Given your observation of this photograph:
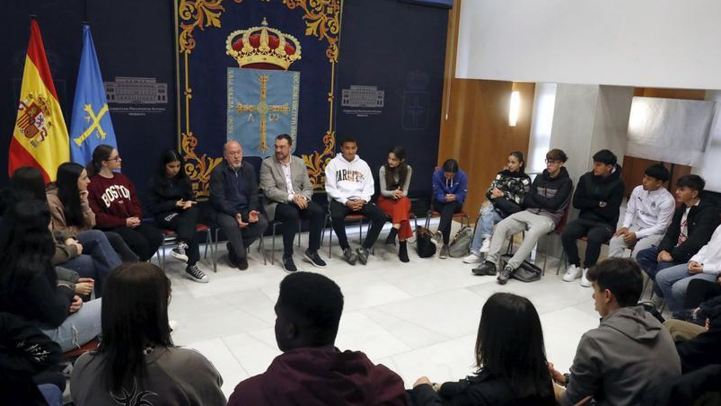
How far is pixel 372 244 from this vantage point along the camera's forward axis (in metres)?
5.92

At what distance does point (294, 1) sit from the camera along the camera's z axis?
594 cm

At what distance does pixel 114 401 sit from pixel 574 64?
5.41m

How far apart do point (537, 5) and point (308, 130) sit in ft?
9.08

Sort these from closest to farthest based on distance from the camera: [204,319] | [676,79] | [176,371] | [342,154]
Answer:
1. [176,371]
2. [204,319]
3. [676,79]
4. [342,154]

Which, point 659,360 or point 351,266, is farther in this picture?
point 351,266

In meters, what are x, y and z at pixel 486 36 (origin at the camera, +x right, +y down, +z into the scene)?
(1.46, -1.94, 6.89)

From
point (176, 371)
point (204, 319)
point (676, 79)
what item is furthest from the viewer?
point (676, 79)

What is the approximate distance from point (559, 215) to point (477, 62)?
88.9 inches

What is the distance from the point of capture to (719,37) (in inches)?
191

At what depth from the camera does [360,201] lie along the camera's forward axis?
231 inches

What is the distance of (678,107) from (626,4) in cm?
185

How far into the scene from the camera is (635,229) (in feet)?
17.3

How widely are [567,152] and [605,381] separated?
4.37m

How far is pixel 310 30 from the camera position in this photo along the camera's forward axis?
20.0 feet

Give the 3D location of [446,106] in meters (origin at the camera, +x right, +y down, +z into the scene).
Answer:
(1.05, -1.18, 7.23)

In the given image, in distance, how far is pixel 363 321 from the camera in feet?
14.6

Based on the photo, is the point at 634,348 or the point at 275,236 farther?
the point at 275,236

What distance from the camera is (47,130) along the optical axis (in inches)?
189

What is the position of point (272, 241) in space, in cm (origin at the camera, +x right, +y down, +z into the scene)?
(-90, 39, 605)

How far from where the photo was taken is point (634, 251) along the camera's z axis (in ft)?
16.6

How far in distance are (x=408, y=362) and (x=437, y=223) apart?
148 inches

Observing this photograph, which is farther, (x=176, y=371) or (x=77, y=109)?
(x=77, y=109)
